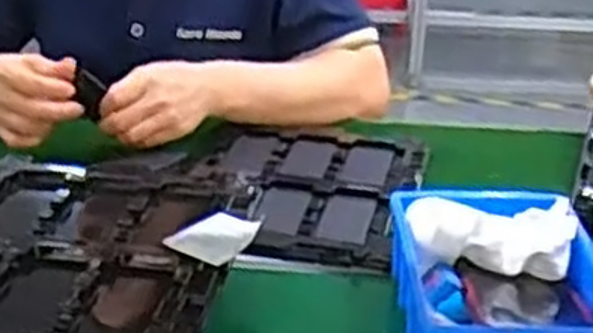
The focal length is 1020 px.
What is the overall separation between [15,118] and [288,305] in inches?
12.99

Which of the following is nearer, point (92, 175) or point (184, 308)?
point (184, 308)

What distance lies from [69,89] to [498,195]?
0.418 meters

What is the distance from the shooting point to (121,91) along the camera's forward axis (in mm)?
974

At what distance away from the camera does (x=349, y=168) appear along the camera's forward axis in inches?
39.61

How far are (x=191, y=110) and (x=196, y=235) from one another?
0.327 metres

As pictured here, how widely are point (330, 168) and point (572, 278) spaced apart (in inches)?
12.52

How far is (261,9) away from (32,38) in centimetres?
28.4

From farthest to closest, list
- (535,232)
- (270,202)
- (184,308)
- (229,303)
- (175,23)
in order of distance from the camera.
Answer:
(175,23), (270,202), (229,303), (535,232), (184,308)

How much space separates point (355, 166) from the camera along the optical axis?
1.010 meters

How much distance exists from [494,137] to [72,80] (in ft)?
1.383

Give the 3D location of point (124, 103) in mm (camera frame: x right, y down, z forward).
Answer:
(-165, -61, 976)

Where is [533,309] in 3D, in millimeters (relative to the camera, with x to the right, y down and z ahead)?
(172, 104, 750)

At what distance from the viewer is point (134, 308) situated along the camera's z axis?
644mm

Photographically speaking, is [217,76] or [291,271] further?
[217,76]

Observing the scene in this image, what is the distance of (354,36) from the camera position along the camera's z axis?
46.61 inches

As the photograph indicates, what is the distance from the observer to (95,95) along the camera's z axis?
3.226ft

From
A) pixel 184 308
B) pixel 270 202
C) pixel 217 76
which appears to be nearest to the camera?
pixel 184 308

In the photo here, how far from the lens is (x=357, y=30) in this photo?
118.6 centimetres

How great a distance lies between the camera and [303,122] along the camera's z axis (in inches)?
43.86

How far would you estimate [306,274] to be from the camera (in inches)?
32.86

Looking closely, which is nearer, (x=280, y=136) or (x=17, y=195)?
(x=17, y=195)

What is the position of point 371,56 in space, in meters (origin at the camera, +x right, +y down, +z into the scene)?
(0.084, -0.125, 1.176)
